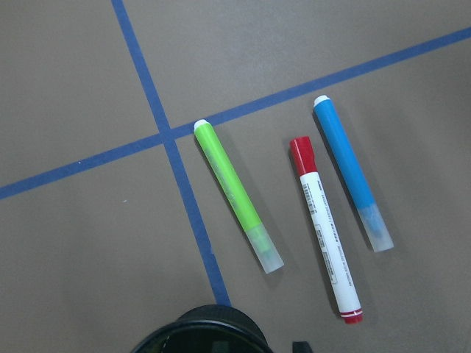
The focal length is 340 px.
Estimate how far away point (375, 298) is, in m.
0.26
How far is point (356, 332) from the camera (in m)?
0.25
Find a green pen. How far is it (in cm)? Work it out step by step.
Location: (270, 260)
Edges: (198, 120), (275, 269)
Size in the image = √((275 − 198)² + (269 − 120)²) = 168 px
Physical size ≈ 13.3 cm
Depth = focal length × physical size / size in the image = 340 × 13.3 / 168 = 26.9 cm
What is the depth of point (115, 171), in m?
0.28
